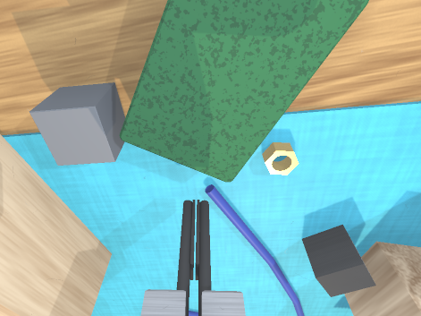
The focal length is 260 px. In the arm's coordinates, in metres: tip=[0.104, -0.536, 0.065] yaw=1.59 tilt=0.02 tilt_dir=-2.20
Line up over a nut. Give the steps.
Nut: pixel (282, 164)
Spot straight below the gripper: (197, 182)
Offset right in the image: about 0.048 m
Offset up in the image: about 0.019 m
Image right, in the arm's axes = (cos(yaw), sin(yaw)) = (cos(1.59), sin(1.59)) = (-0.019, 1.000)
Image up, in the arm's axes = (-sin(yaw), cos(yaw)) = (-1.000, -0.019)
Move = offset right * image right + offset up * image up = 0.048 * (-0.019, 1.000) + 0.019 * (-1.000, -0.019) = (-0.020, 0.048) m
Target = tip + move = (0.104, -0.536) + (-0.020, 0.048) = (0.084, -0.488) m
Length of the move = sqrt((-0.020)^2 + 0.048^2) = 0.052 m
Lined up before moving (within 0.02 m)? 0.052 >= 0.02, so no
